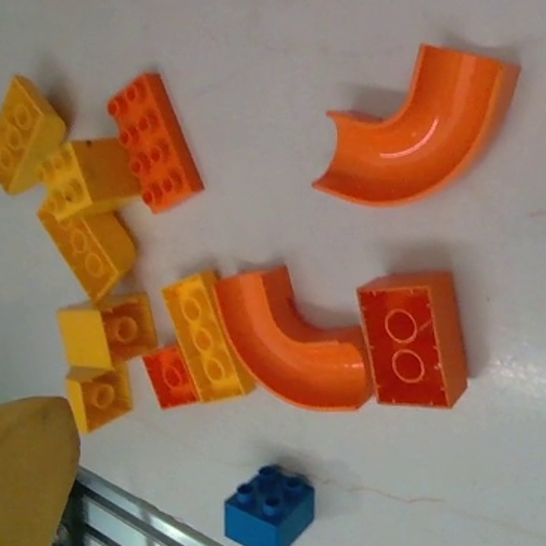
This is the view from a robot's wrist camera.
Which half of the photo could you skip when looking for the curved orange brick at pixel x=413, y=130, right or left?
left
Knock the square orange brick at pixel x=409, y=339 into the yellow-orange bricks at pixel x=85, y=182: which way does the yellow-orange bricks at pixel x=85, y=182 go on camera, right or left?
left
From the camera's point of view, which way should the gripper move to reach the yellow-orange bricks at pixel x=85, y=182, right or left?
left
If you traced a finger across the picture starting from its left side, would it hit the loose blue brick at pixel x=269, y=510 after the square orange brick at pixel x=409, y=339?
no
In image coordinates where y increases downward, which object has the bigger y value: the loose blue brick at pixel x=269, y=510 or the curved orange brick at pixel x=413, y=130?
the loose blue brick
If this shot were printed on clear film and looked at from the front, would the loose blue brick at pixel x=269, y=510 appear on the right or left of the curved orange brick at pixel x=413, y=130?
left
